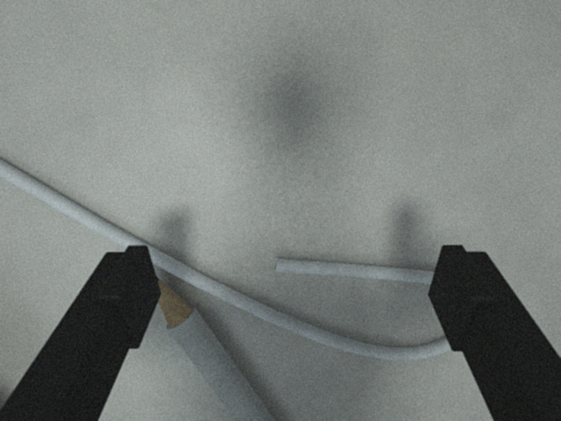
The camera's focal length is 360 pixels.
<question>How far is the point at (8, 60) from where the picture was taken?
A) 140mm
B) 54mm
C) 87mm</question>
<answer>A) 140mm</answer>
<question>Which is closest to the camera between the point at (163, 332) and the point at (273, 20)?
A) the point at (273, 20)
B) the point at (163, 332)</question>
<answer>A) the point at (273, 20)</answer>
<question>The marker at (210, 358) is less than 300mm from camera, true?
A) Yes
B) No</question>
<answer>A) Yes</answer>
<question>Is the point at (383, 346) farther from the camera than the point at (524, 73)?
A) Yes
B) No</question>
<answer>A) Yes</answer>
<question>what depth is the point at (303, 215) at
A) 86mm
B) 166mm</question>
<answer>B) 166mm</answer>
<question>The point at (117, 157): less than 75mm from camera?
A) No
B) Yes</question>
<answer>A) No</answer>
